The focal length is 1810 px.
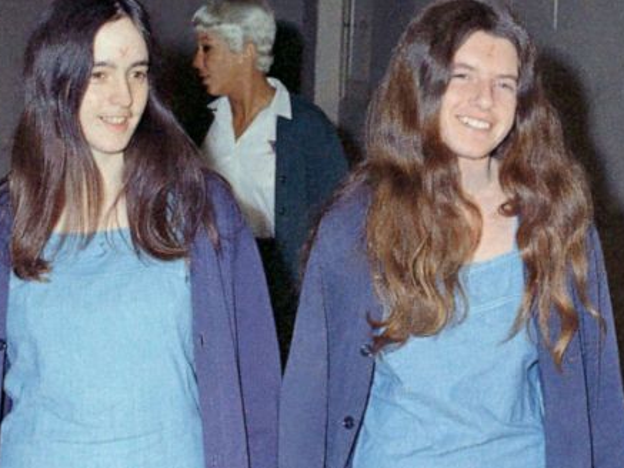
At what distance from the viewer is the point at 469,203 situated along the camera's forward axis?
3018mm

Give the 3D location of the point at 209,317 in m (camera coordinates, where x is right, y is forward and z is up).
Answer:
(-0.16, 2.92, -0.13)

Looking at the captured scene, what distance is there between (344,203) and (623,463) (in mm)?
641

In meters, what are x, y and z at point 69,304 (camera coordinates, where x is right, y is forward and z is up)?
(-0.38, 2.90, -0.11)

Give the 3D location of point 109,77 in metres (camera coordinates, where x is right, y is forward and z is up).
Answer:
(-0.33, 2.95, 0.25)

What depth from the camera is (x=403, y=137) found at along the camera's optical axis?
3.04m

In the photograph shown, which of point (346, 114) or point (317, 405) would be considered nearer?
point (317, 405)

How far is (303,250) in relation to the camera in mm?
3140

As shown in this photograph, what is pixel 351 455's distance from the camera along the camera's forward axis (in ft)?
9.84

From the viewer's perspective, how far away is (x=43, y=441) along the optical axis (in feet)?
9.40

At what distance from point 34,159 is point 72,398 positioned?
0.41 m

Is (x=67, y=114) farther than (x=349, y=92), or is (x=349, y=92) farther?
(x=349, y=92)

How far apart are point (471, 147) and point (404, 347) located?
351 mm

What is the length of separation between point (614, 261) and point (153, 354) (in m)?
4.91

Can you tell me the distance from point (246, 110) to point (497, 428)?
335 centimetres

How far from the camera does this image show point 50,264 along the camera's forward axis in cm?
292

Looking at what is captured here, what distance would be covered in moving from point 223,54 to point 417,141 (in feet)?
10.5

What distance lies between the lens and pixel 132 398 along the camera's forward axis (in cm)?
286

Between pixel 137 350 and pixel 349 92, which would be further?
pixel 349 92

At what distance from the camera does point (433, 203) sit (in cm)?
297

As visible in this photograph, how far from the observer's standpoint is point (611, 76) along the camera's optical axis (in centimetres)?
762
